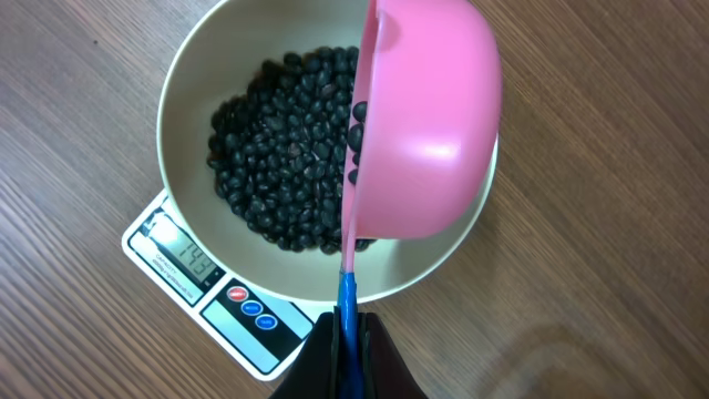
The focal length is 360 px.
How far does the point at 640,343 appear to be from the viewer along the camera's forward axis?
28.9cm

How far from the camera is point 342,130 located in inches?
8.84

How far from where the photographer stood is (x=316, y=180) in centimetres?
22.3

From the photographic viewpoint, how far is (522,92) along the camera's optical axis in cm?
28.5

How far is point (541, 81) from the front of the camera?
0.938 feet

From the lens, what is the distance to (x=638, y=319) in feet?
0.949

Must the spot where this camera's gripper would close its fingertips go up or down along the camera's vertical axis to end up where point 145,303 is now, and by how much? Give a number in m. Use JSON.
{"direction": "down", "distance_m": 0.045}

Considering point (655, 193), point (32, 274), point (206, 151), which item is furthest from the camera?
point (655, 193)

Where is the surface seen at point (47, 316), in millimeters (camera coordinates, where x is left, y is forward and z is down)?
(230, 269, 89)

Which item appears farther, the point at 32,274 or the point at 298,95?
the point at 32,274

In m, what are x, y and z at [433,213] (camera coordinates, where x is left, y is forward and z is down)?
(-0.020, 0.086, 0.004)

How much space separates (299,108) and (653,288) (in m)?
0.314

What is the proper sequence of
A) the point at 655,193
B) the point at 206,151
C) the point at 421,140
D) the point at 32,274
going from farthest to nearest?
1. the point at 655,193
2. the point at 32,274
3. the point at 206,151
4. the point at 421,140

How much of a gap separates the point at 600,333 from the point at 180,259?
332 mm

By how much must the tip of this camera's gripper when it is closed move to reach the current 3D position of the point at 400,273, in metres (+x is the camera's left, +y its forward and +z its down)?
(-0.026, 0.095, 0.004)

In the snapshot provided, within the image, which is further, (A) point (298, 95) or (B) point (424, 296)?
(B) point (424, 296)

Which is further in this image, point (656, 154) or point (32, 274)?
point (656, 154)

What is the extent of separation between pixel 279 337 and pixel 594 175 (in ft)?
0.905

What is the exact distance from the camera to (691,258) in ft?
0.955

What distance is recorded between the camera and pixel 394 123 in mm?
75

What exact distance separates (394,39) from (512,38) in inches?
10.22

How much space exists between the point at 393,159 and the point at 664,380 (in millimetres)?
360

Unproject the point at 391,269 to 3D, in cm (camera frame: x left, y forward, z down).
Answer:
(-2.2, 19.7, 3.9)

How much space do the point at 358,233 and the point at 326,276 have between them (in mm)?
117

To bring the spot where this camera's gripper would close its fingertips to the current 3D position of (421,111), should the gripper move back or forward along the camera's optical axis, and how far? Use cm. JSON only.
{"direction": "back", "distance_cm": 2.0}

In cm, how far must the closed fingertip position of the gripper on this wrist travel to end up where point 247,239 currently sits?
12.7

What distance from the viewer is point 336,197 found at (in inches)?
8.74
